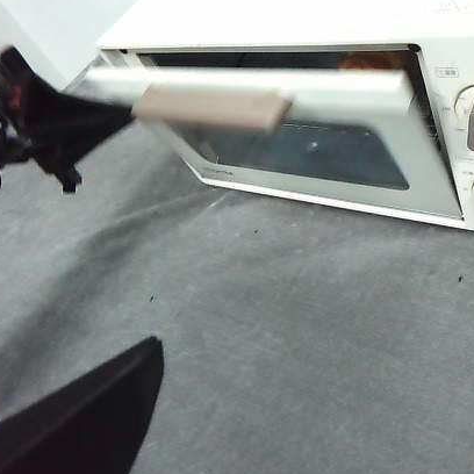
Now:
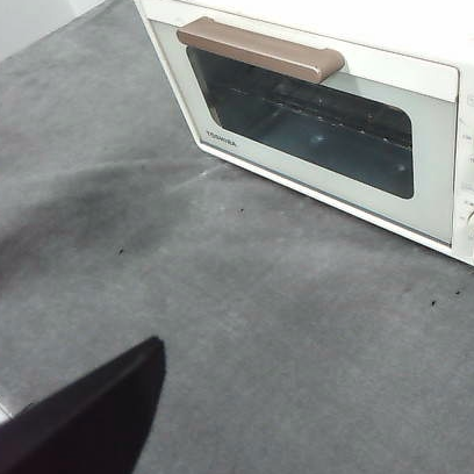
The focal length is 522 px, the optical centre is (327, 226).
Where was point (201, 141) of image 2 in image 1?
[203, 176]
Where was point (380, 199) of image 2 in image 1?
[383, 189]
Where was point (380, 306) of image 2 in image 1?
[408, 294]
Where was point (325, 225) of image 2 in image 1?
[339, 227]
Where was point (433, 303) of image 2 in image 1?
[460, 279]
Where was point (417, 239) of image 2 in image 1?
[429, 220]
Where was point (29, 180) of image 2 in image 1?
[55, 251]
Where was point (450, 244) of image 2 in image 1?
[461, 217]
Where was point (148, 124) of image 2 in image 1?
[152, 171]
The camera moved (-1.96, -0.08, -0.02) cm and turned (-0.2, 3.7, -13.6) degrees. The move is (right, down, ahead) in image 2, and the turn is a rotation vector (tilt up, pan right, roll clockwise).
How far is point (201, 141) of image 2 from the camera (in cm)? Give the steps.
In image 1: (203, 176)
Lens distortion: small
With the camera's turn undone = (203, 176) rotated by (0.2, -3.7, 13.6) degrees = (183, 141)
Parallax in x = 183 − 201 = -18 px
Pixels from centre = 183 − 327 = -144 px
Depth = (focal length × move right − pixels from centre × move ahead) ÷ parallax = (522 × (-1.96) − (-144) × (-0.02)) ÷ (-18) = (-1023.12 − 2.88) ÷ (-18) = -1026 ÷ (-18) = 57.0 cm
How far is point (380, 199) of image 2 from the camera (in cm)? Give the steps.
In image 1: (383, 189)
Lens distortion: small
With the camera's turn undone = (383, 189) rotated by (0.2, -3.7, 13.6) degrees = (357, 198)
Parallax in x = 357 − 380 = -23 px
Pixels from centre = 357 − 327 = 30 px
Depth = (focal length × move right − pixels from centre × move ahead) ÷ parallax = (522 × (-1.96) − 30 × (-0.02)) ÷ (-23) = (-1023.12 − (-0.6)) ÷ (-23) = -1022.52 ÷ (-23) = 44.5 cm
